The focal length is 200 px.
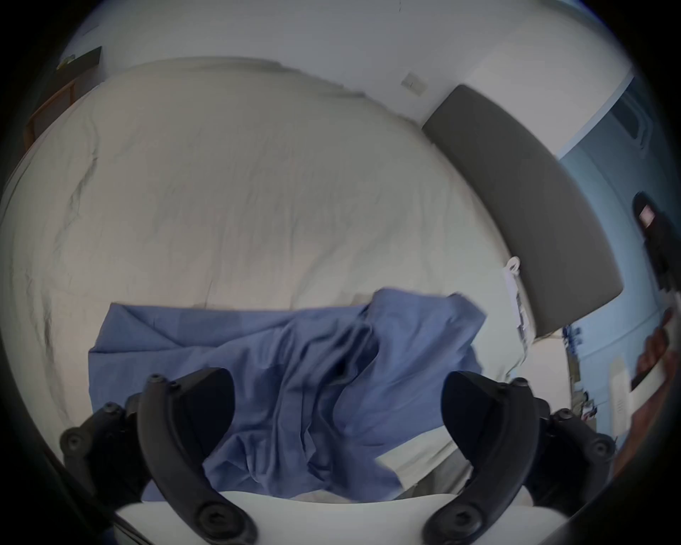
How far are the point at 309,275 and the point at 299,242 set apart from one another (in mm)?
39

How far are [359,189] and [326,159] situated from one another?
0.080m

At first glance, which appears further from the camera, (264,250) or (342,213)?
(342,213)

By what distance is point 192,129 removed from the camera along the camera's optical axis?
0.679 ft

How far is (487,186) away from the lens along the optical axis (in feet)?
2.634

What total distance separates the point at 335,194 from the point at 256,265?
16.2 cm

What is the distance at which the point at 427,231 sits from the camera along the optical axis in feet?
1.221

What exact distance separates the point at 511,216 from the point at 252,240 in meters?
1.058

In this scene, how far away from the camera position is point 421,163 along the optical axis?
1.978 ft

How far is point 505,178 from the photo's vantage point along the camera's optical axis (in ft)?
2.318

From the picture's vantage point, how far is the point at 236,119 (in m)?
0.257

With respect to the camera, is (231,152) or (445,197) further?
(445,197)

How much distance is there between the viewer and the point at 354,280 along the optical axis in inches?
8.95

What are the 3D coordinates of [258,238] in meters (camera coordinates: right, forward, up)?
(-0.083, 0.191, 0.036)

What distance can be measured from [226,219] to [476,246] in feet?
1.992

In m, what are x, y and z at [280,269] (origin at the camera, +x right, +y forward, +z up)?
(-0.058, 0.190, 0.004)

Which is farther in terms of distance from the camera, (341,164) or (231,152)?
(341,164)

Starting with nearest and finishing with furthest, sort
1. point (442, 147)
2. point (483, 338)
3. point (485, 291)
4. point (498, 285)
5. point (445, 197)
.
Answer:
point (483, 338), point (485, 291), point (498, 285), point (445, 197), point (442, 147)

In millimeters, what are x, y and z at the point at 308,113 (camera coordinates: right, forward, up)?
(-79, 383, 384)

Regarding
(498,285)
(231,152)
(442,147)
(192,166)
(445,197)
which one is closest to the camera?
(192,166)

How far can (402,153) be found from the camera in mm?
545

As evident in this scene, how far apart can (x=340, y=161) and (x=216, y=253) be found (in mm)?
272

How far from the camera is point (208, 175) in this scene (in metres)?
0.192
